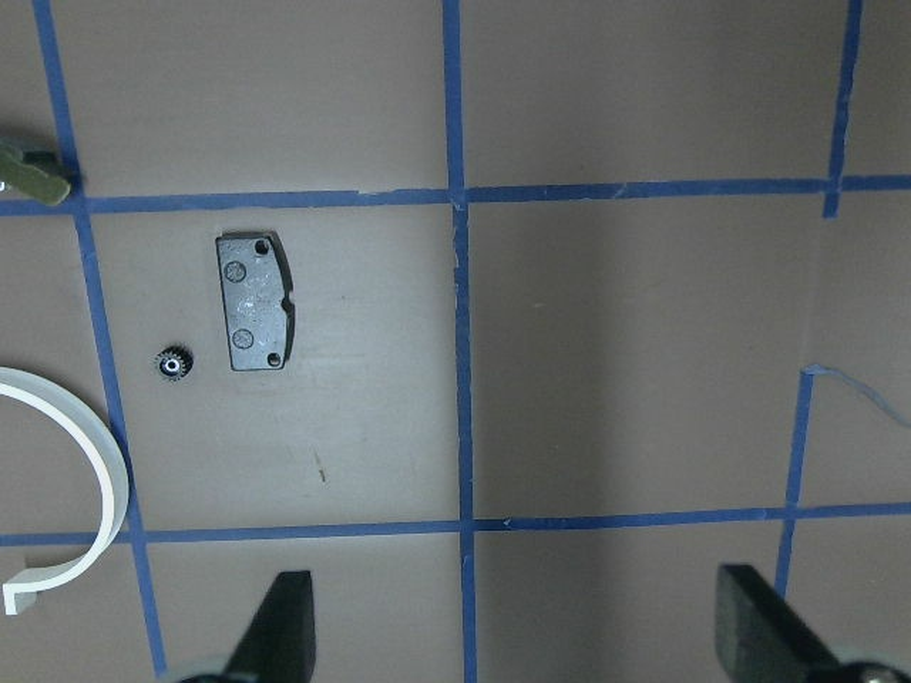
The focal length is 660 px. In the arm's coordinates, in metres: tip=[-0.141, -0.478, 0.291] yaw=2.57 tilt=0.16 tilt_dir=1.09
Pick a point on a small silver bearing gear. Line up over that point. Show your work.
Small silver bearing gear: pixel (175, 362)
Spot straight below the gripper: (470, 314)
Offset right in the image ~ -0.197 m
Offset up in the image ~ -0.027 m
Image right, in the arm's axes = (cos(yaw), sin(yaw)) = (cos(2.57), sin(2.57)) = (-0.841, 0.541)
Image up, in the arm's axes = (-sin(yaw), cos(yaw)) = (-0.541, -0.841)
Move = offset right * image right + offset up * image up = -0.197 * (-0.841, 0.541) + (-0.027) * (-0.541, -0.841) = (0.180, -0.084) m
Goal = tip + move = (-0.141, -0.478) + (0.180, -0.084) = (0.039, -0.562) m
Length of the move = sqrt(0.180**2 + (-0.084)**2) = 0.199 m
Lined up already (within 0.02 m)? 0.199 >= 0.02, so no
